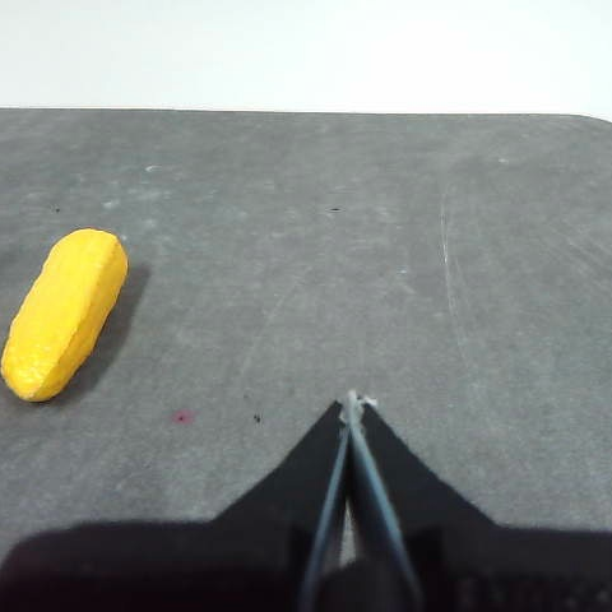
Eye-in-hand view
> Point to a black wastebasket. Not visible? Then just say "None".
None
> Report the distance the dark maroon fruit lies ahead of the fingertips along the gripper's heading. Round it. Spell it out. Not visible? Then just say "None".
None
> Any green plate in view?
no
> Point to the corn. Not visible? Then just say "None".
x=61, y=313
